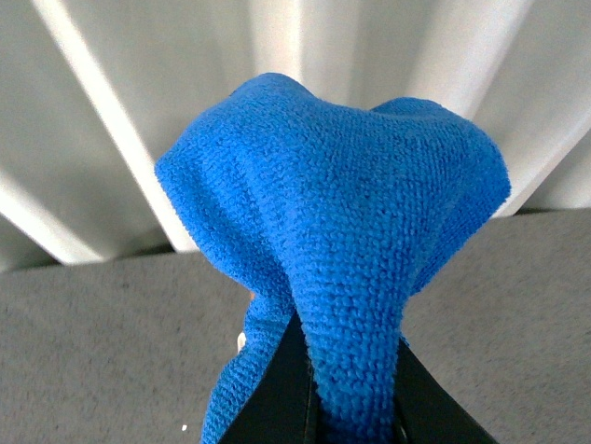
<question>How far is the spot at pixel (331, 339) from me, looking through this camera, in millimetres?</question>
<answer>I'd estimate 66 millimetres.</answer>
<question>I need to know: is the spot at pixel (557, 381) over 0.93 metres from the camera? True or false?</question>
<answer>false</answer>
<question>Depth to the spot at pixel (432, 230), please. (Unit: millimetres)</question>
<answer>The depth is 79 millimetres.</answer>
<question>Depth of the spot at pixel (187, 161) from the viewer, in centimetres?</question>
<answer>Estimated at 10.4 centimetres.</answer>
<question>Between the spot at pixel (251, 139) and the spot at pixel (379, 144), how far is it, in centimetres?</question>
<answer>Approximately 3.2 centimetres.</answer>
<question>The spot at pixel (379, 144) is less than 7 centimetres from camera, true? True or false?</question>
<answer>false</answer>
